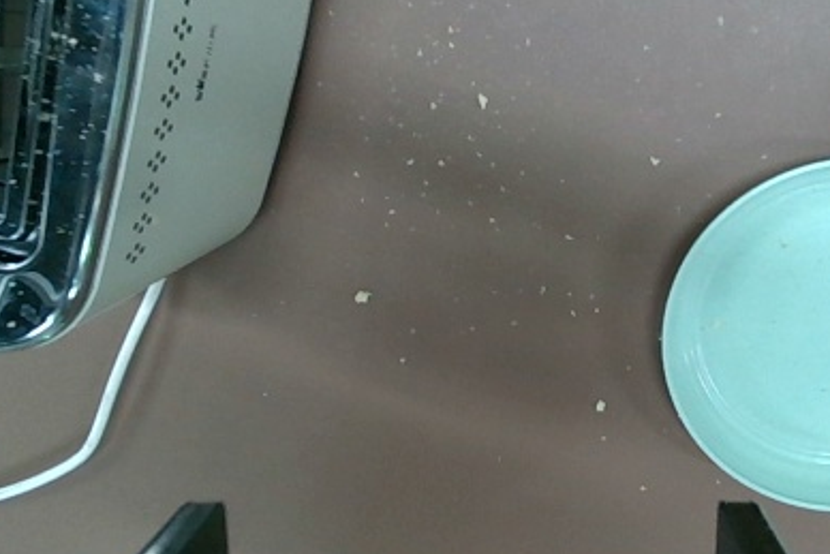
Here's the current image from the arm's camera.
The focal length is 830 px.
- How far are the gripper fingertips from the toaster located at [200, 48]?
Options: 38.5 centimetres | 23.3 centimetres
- 23.3 centimetres
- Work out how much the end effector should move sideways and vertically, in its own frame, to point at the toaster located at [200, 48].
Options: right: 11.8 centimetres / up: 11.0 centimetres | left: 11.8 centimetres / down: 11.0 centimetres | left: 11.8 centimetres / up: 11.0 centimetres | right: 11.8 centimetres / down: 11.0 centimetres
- left: 11.8 centimetres / up: 11.0 centimetres
